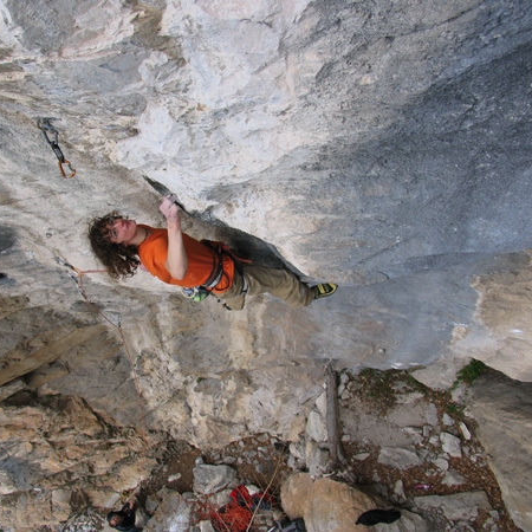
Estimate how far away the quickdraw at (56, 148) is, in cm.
243.9
